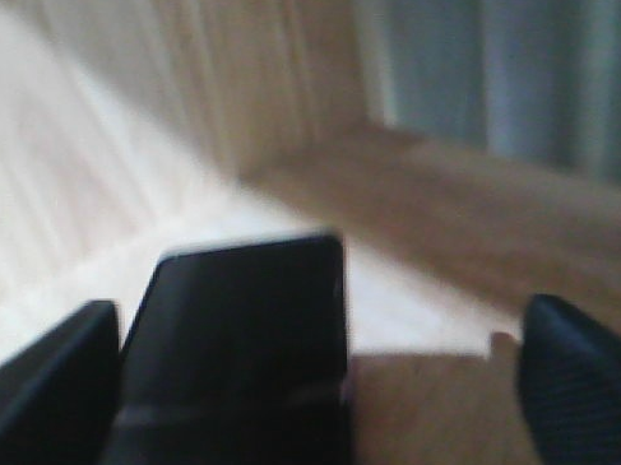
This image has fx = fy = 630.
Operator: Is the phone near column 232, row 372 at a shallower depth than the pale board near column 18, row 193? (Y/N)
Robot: Y
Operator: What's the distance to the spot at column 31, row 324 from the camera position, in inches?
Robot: 9.6 inches
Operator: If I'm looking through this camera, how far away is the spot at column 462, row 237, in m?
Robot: 0.240 meters
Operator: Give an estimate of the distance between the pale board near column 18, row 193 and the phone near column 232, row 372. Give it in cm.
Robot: 11.2 centimeters
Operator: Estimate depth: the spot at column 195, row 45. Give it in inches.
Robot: 10.2 inches
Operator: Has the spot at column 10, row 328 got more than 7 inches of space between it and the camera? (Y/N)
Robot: Y
